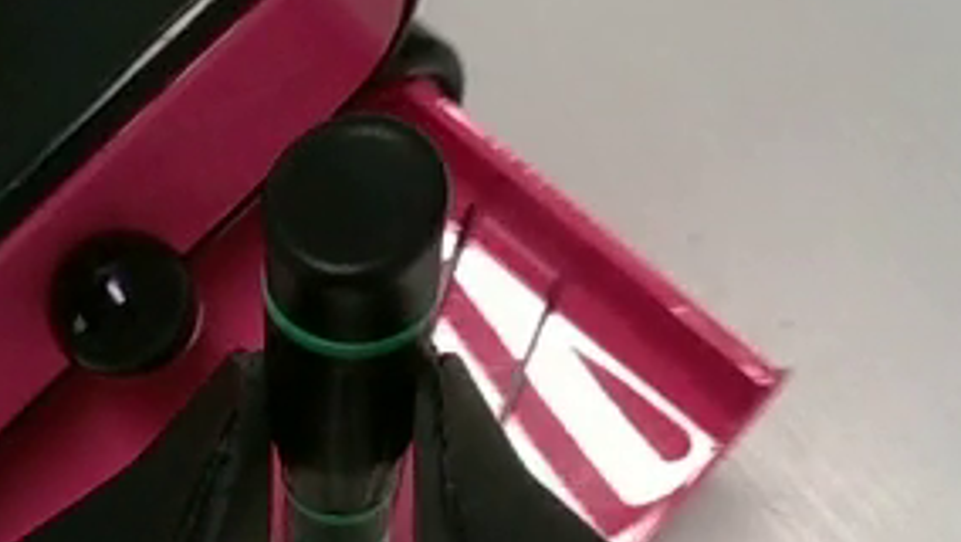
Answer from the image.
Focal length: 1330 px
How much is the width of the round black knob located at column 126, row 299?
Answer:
The real-world width of the round black knob located at column 126, row 299 is close to 1.1 inches.
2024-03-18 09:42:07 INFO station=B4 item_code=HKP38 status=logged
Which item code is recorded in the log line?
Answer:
The recorded item code is HKP38.
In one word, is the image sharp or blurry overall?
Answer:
Blurry
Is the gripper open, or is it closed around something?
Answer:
The gripper is closed around a cylindrical object.
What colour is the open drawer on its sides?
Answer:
Deep pink
